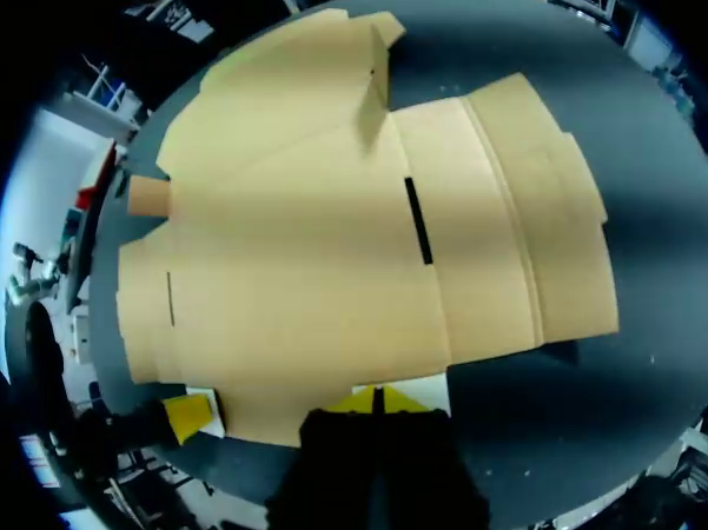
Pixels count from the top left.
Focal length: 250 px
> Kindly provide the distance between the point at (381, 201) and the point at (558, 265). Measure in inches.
3.5in
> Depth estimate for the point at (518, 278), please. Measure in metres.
0.090m
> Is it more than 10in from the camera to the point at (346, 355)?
Nope
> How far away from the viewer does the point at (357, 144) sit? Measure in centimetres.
13.2cm
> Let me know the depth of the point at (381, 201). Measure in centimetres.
12.0cm
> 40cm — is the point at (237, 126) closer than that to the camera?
Yep
